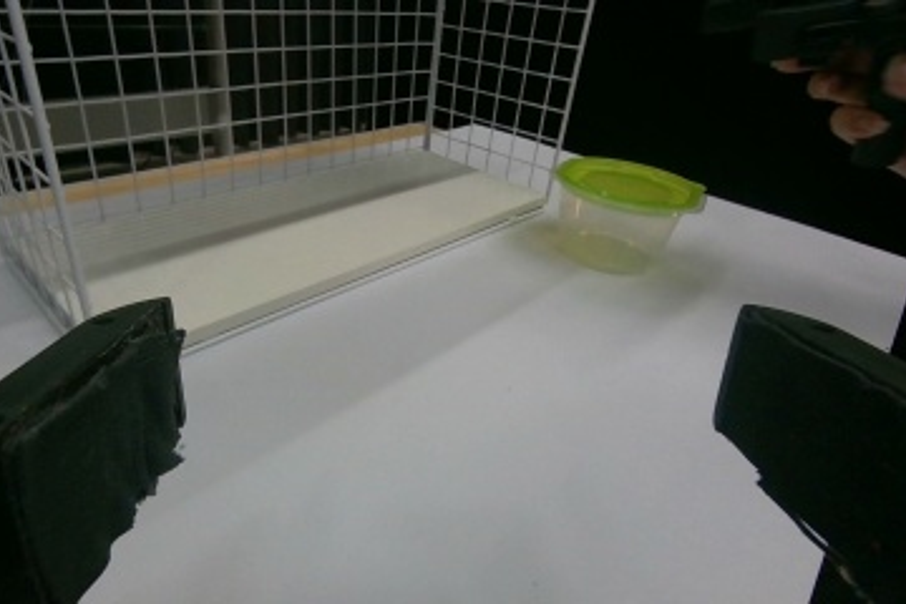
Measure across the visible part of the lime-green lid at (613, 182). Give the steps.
Physical size ≈ 10.5 cm
Edge pixels: (556, 169), (704, 203)
Size in the image = √((704 − 556)² + (203 − 169)²) = 152 px
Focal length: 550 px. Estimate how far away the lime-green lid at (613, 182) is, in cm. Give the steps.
Depth = focal length × physical size / size in the image = 550 × 10.5 / 152 = 38.0 cm
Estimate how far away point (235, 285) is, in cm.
32.1
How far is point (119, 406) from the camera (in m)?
0.069
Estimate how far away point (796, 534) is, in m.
0.223
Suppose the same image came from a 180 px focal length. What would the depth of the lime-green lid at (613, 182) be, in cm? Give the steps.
Depth = focal length × physical size / size in the image = 180 × 10.5 / 152 = 12.4 cm
